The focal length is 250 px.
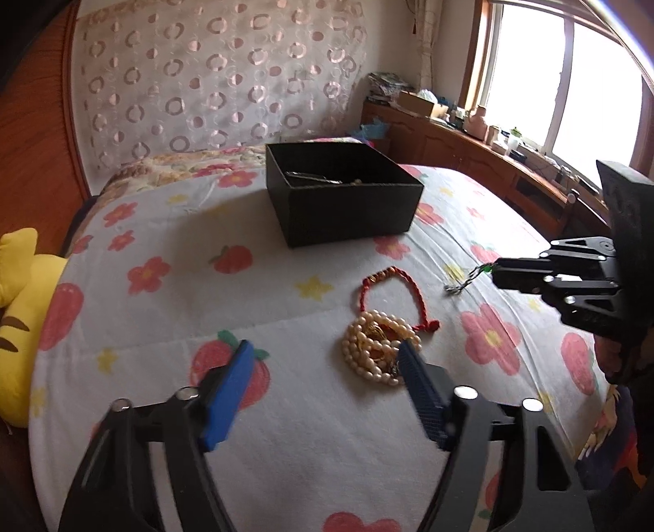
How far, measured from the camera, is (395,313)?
175 mm

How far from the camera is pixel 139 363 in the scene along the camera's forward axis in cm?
12.2

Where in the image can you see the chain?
[464,282]

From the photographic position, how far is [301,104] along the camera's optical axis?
5.467ft

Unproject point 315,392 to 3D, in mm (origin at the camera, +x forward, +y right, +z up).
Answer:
(130, -6, -63)

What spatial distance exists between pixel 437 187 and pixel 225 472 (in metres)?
0.432

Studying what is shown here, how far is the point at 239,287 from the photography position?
0.580 ft

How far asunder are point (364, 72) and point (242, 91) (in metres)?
1.045

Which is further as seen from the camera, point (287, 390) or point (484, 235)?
point (484, 235)

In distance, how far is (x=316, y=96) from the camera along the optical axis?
1652mm

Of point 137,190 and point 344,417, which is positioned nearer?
point 344,417

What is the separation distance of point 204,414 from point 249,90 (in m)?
2.073

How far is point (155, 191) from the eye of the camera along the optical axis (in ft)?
0.901

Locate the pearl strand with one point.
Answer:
[377,348]

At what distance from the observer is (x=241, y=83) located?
4.485 ft

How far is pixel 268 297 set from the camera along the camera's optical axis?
6.85 inches

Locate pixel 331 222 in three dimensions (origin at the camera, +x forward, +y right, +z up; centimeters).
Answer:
(20.5, 0.4, 4.7)

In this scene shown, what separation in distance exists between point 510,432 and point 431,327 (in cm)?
11.4

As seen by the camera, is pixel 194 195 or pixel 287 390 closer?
pixel 287 390
